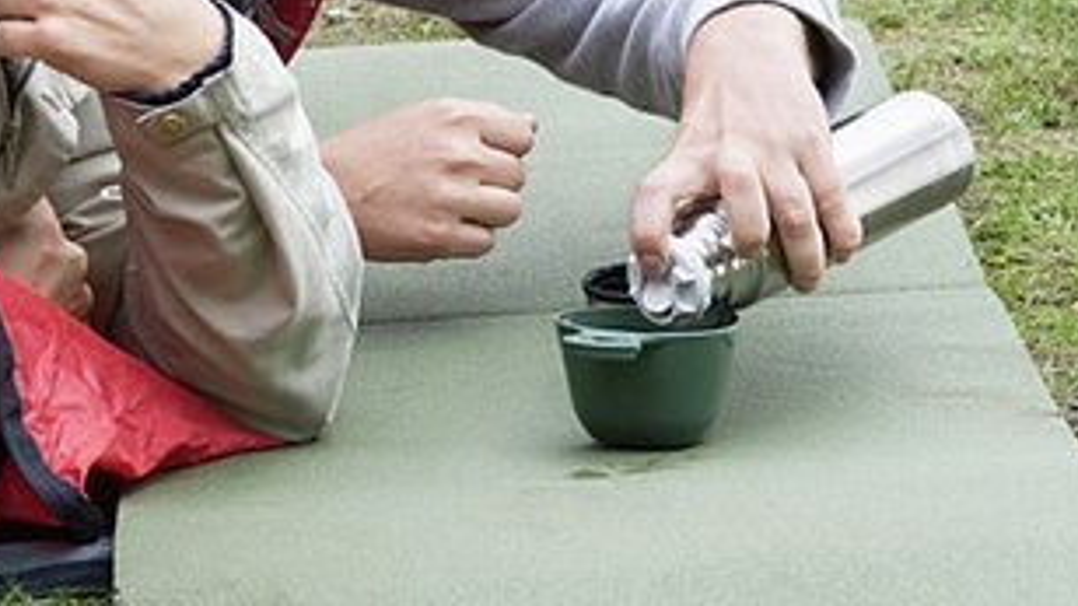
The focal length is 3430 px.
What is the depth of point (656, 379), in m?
2.83
